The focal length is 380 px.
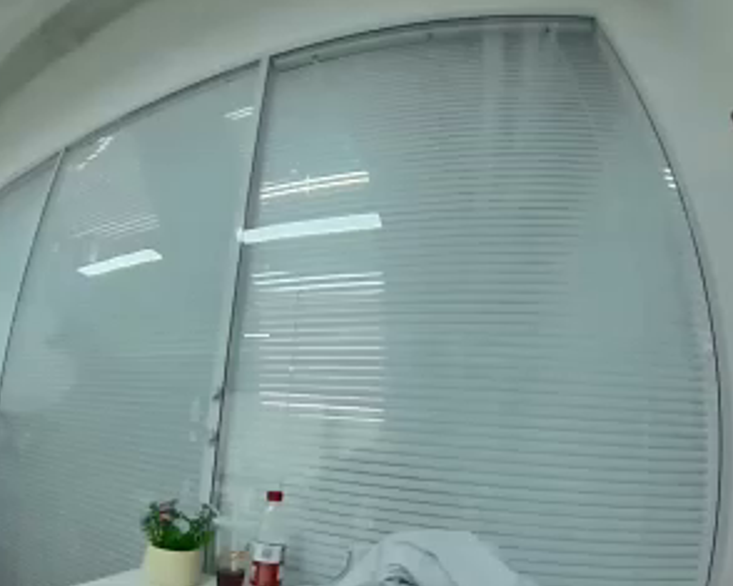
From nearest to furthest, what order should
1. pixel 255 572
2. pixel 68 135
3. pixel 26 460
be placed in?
pixel 255 572 < pixel 26 460 < pixel 68 135

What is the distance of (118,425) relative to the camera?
83.5 cm

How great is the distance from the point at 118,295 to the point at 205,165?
49.9 centimetres

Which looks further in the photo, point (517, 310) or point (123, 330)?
point (123, 330)

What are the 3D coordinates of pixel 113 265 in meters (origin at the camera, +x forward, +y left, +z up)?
(1.079, 0.811, 0.134)

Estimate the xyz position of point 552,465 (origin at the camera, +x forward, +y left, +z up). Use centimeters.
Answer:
(66.1, -36.7, -29.9)

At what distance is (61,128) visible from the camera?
1.574m

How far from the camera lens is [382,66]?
3.884ft

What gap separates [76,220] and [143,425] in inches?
37.76

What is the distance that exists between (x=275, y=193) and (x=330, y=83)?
439 mm

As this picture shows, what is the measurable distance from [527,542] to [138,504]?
912 mm

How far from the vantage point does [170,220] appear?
1087 millimetres

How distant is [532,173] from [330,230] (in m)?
0.500

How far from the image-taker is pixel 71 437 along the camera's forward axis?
0.850 m

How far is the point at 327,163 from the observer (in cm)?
105.1

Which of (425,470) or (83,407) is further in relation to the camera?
(83,407)

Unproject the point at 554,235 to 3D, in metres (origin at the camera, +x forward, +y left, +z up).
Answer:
(0.855, -0.412, 0.137)

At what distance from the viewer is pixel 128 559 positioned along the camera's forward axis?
2.182ft

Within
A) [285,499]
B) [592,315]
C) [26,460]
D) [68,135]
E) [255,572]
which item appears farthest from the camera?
[68,135]

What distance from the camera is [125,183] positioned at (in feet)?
4.045

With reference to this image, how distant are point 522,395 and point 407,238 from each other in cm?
42.0

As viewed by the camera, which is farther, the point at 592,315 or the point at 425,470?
the point at 592,315

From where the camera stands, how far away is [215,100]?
128.2 centimetres
